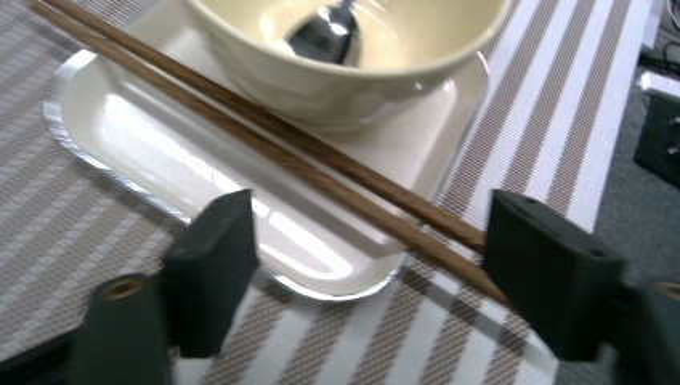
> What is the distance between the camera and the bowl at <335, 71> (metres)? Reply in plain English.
It's 0.094 meters away.
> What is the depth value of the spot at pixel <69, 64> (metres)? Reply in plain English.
Close to 0.135 meters.
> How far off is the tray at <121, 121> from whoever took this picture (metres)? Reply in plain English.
Its depth is about 0.148 meters.
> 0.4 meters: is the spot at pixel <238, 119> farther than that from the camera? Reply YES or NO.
NO.
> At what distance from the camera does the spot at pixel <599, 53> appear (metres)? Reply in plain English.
The spot at pixel <599, 53> sits about 0.213 meters away.
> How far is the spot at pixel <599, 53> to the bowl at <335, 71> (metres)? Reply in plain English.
Somewhere around 0.207 meters.
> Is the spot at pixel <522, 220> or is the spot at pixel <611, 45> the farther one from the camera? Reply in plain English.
It's the spot at pixel <611, 45>.
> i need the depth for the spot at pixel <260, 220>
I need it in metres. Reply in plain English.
Its depth is about 0.142 meters.
